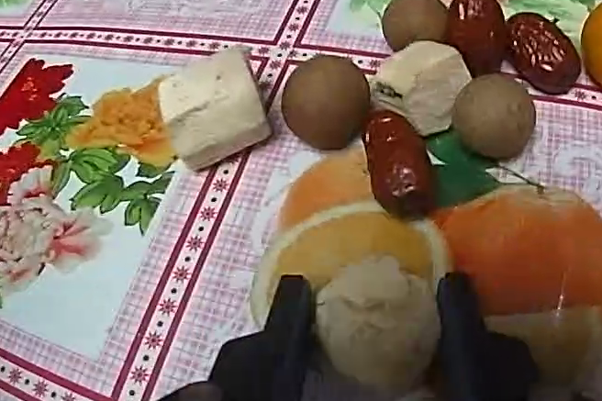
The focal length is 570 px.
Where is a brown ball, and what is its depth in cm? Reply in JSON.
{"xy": [328, 94], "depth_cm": 14.7}
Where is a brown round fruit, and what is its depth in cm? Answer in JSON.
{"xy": [491, 111], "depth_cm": 14.2}
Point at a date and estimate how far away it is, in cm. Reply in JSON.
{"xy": [404, 185], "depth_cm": 13.6}
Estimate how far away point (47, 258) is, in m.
0.138
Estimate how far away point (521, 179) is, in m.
0.150
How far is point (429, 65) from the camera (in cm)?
14.9
